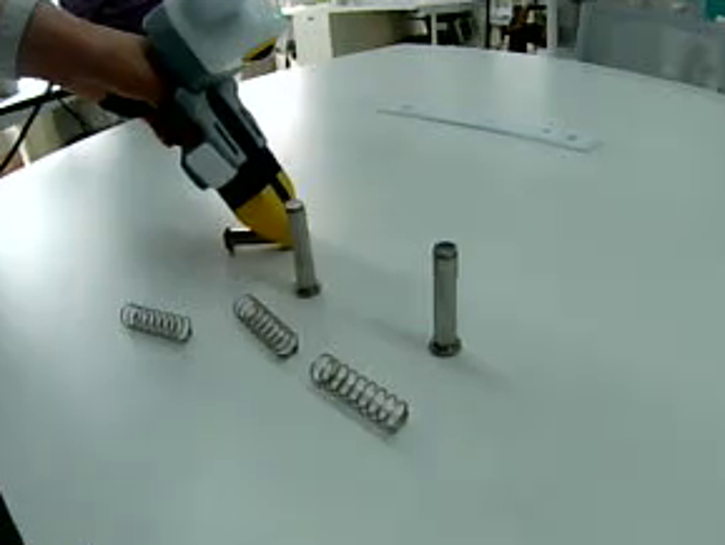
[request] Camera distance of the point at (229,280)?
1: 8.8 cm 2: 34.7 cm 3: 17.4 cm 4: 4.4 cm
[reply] 2
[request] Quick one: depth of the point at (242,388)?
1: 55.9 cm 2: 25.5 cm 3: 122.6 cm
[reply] 2
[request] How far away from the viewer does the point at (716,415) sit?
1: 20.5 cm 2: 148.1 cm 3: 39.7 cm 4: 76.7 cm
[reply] 1
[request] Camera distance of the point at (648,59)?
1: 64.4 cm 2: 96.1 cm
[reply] 2
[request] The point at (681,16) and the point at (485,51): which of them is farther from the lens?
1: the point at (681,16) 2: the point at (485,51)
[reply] 2
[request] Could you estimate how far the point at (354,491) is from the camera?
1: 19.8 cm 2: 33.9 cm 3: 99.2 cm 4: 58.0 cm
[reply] 1
